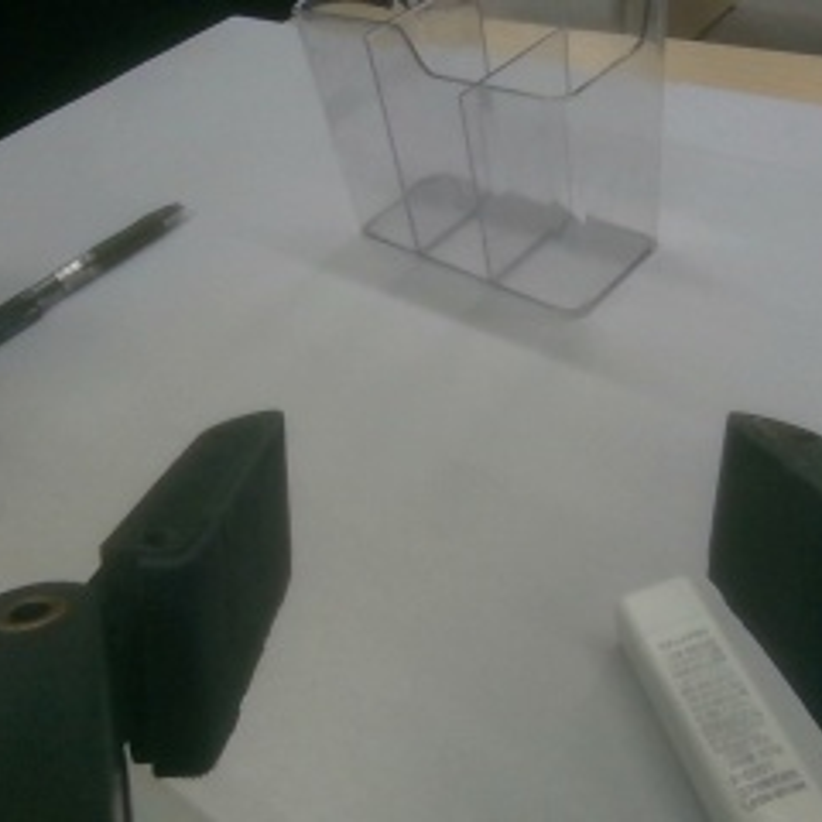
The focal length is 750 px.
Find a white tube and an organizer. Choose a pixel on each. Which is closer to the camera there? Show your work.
White tube: pixel (717, 703), depth ~ 15.8 cm
Organizer: pixel (498, 155), depth ~ 25.3 cm
Depths: 15.8 < 25.3
Closer: white tube
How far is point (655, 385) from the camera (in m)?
0.25
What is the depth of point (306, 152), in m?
0.42
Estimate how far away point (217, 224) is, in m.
0.38
